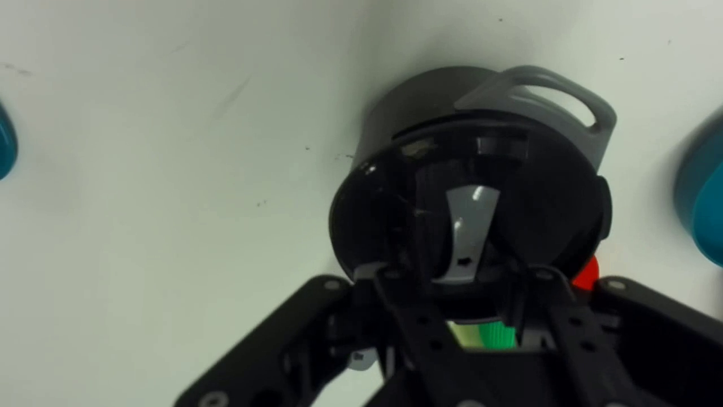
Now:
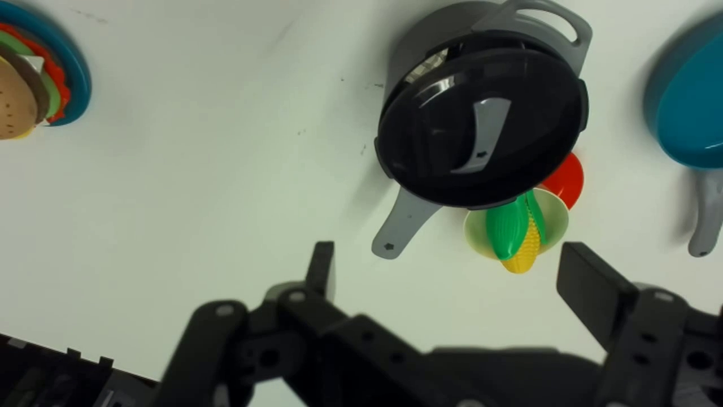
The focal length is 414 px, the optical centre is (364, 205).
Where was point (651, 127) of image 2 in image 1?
[685, 221]
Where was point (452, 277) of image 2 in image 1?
hidden
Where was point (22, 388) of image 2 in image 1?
out of view
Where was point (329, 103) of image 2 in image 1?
[293, 173]
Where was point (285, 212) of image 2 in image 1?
[244, 292]
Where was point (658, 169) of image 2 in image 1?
[692, 267]
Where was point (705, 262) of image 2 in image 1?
out of view
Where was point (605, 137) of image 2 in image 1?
[626, 227]
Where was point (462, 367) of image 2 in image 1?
on the gripper
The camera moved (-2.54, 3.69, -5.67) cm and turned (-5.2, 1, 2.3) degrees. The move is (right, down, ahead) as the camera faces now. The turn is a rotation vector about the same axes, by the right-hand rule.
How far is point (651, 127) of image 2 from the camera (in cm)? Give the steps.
Match in image 1: (685, 221)
Lens distortion: small
With the camera's turn undone = (685, 221) rotated by (5.2, -1, -2.3) degrees = (674, 171)
Parallax in y = 171 - 127 = 44 px
Pixels from centre = 171 - 205 = -34 px
Depth = (focal length * move down - pixels from centre * move ahead) / parallax = (414 * 3.69 - (-34) * (-5.67)) / 44 = (1527.66 - 192.78) / 44 = 1334.88 / 44 = 30.3 cm
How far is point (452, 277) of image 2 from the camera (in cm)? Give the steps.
Match in image 1: hidden, so can't triangulate
Estimated depth ≈ 43.5 cm
